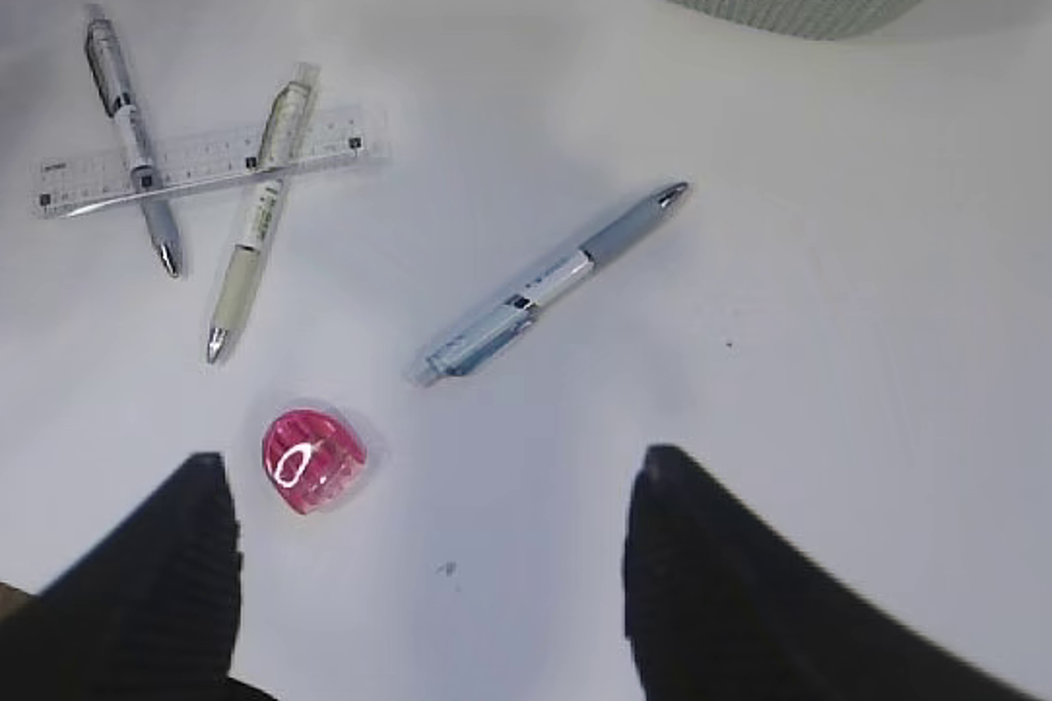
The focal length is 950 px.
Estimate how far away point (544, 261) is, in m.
0.427
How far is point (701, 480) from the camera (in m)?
0.107
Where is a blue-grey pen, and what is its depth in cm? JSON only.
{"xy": [550, 284], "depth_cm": 41.4}
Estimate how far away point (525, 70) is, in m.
0.449
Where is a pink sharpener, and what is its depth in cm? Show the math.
Location: (315, 461)
Endpoints: (282, 416), (342, 496)
Size in pixels = sqrt((342 - 282)^2 + (496 - 416)^2) = 100 px
Actual size: about 4.3 cm
Depth = focal length * actual size / size in pixels = 950 * 4.3 / 100 = 40.9 cm
